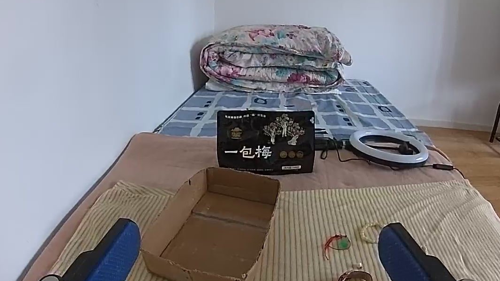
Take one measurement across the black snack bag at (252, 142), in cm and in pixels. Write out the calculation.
Physical size: about 23.4 cm
Opposite edges: (217, 142), (314, 142)
Size in pixels = 314 - 217 = 97 px
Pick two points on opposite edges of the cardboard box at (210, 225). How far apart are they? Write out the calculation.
Physical size: about 18.4 cm
Opposite edges: (162, 210), (264, 242)
Size in pixels = sqrt((264 - 162)^2 + (242 - 210)^2) = 107 px
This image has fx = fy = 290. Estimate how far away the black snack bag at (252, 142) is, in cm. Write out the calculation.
Distance = focal length * physical size / size in pixels = 290 * 23.4 / 97 = 70.0 cm
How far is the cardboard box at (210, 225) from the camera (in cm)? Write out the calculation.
Distance = focal length * physical size / size in pixels = 290 * 18.4 / 107 = 49.9 cm
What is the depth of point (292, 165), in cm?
69.7
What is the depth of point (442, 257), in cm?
42.1
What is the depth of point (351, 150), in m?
0.815
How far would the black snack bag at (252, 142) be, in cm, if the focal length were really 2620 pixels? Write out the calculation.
Distance = focal length * physical size / size in pixels = 2620 * 23.4 / 97 = 632.0 cm
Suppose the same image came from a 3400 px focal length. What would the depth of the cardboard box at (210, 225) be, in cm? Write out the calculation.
Distance = focal length * physical size / size in pixels = 3400 * 18.4 / 107 = 584.7 cm
